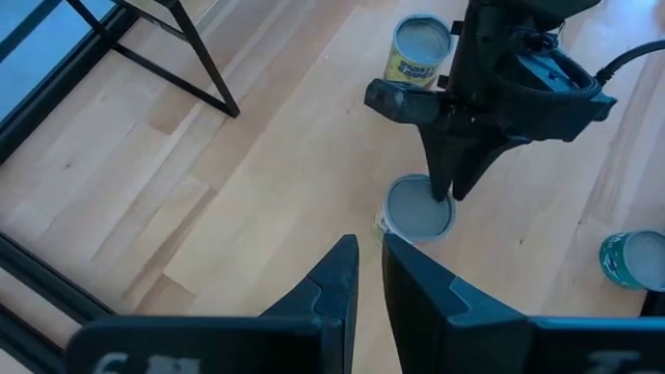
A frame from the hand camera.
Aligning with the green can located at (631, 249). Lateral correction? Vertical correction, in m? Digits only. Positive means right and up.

+0.304, -0.125

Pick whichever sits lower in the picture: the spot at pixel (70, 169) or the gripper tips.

the gripper tips

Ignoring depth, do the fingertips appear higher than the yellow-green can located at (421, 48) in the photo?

no

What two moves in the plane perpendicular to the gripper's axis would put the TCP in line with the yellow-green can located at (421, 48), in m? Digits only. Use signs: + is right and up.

+0.080, +0.076

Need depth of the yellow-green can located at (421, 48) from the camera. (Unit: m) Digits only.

0.357

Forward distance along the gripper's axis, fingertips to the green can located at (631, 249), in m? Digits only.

0.216

